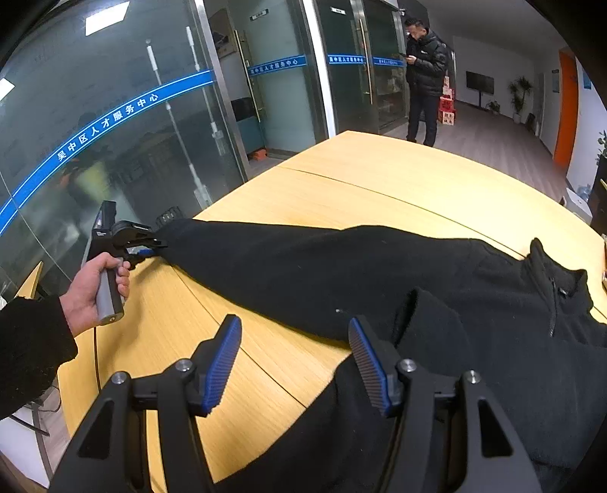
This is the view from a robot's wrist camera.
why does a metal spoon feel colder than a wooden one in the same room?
Metal conducts heat away from your hand faster than wood does.
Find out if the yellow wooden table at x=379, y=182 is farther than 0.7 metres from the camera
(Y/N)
N
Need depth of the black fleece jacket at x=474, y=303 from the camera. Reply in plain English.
Measured from the camera, the black fleece jacket at x=474, y=303 is 0.234 metres away.
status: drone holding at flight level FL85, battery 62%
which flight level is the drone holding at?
The drone is holding at FL85.
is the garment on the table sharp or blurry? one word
Sharp
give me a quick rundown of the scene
A black zip-neck garment is spread over a light wooden table in an office-like room, with dark gripper jaws in the foreground. A hand on the left works another device near the end of a sleeve. Behind the table are glass walls with blue lettered strips, and a person in dark clothes stands near the doors.
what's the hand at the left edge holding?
It's holding a black and grey hand-held gripper device with a pistol-style grip.
